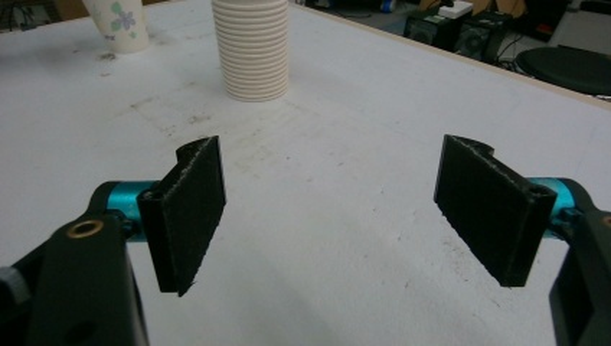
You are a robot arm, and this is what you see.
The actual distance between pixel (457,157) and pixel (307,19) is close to 51 centimetres.
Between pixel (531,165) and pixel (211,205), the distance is 28 centimetres.
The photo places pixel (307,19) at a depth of 54 centimetres.
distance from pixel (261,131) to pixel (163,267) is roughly 22 centimetres
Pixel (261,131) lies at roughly 29 centimetres from the camera.
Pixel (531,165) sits 27 centimetres from the camera.
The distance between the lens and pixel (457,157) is 10 centimetres.
